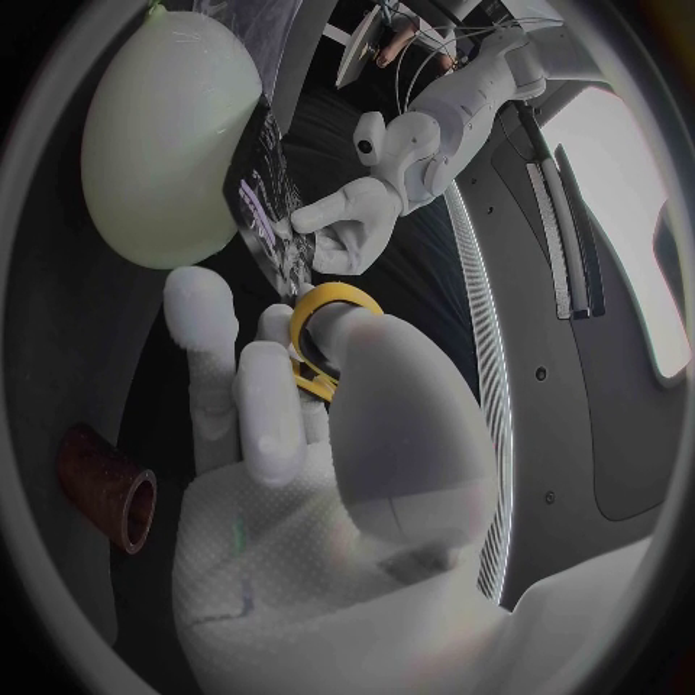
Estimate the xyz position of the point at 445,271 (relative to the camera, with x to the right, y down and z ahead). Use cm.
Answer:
(83.4, -48.7, 140.2)

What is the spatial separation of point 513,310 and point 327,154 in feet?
5.26

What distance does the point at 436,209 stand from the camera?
1707 millimetres

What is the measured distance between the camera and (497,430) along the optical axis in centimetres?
102.3

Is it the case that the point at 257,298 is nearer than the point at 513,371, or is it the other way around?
the point at 257,298

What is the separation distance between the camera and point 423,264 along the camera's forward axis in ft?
4.13

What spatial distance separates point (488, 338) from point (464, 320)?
227mm

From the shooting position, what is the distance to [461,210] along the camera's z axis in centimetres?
170.8

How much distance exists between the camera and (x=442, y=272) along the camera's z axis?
137.4 cm

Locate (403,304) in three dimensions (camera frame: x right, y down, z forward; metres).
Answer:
(0.340, -0.186, 1.041)

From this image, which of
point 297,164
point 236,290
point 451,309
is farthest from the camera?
point 451,309

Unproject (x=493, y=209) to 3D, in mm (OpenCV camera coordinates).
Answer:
(1478, -1078, 1382)

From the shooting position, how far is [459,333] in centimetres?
128.5

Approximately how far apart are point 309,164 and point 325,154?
21.0cm

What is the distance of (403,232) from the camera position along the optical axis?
124.0 centimetres

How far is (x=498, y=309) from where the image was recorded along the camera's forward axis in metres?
1.21

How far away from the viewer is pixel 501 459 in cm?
93.7

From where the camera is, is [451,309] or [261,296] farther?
[451,309]

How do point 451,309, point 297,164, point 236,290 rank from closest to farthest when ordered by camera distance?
point 236,290
point 297,164
point 451,309

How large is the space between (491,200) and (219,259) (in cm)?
230.7

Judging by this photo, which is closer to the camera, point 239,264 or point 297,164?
point 239,264

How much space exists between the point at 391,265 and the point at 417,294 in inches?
8.78

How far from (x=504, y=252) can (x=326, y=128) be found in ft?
5.56
